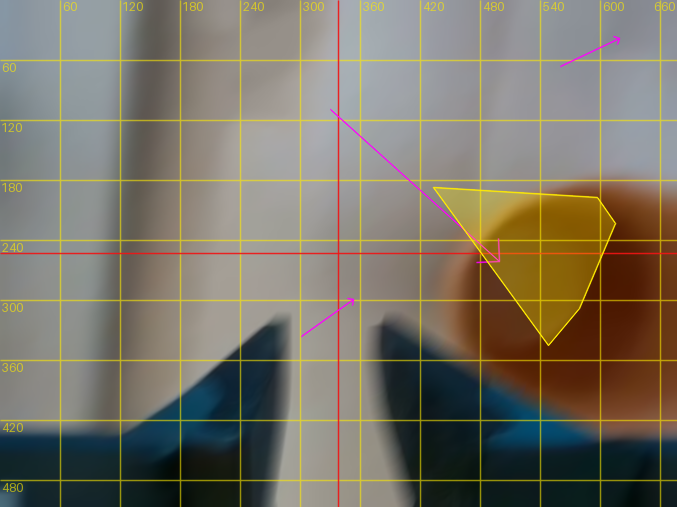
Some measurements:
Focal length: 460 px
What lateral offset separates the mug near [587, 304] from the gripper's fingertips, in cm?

About 14 centimetres to the right, I think.

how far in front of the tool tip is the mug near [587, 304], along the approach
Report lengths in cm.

Roughly 11 centimetres.

